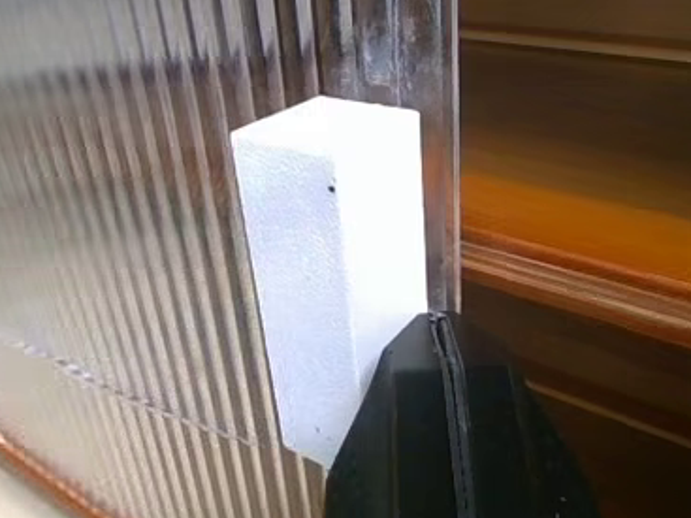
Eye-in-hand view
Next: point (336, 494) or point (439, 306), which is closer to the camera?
point (336, 494)

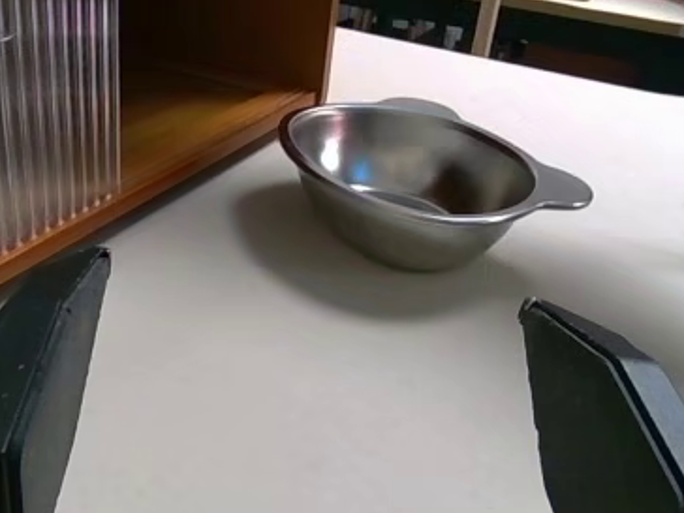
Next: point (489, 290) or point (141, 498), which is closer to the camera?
point (141, 498)

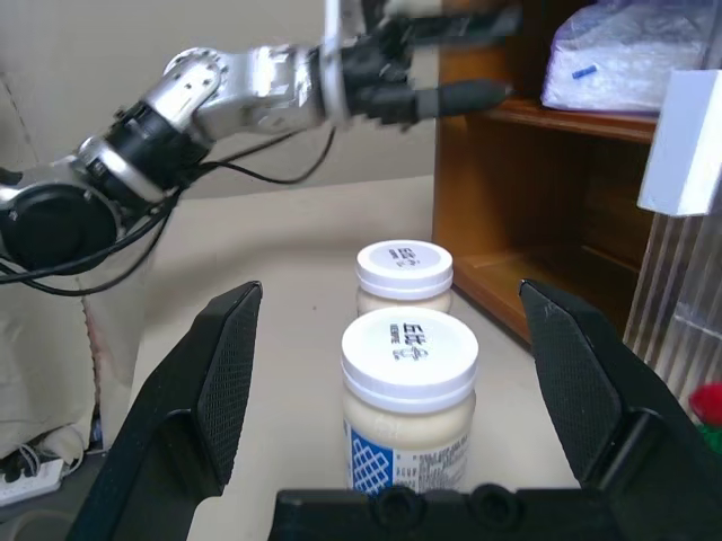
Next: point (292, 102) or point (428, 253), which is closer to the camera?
point (428, 253)

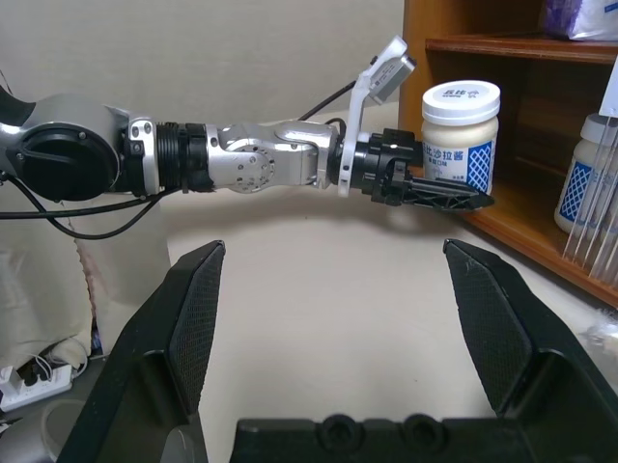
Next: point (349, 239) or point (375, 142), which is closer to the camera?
point (375, 142)

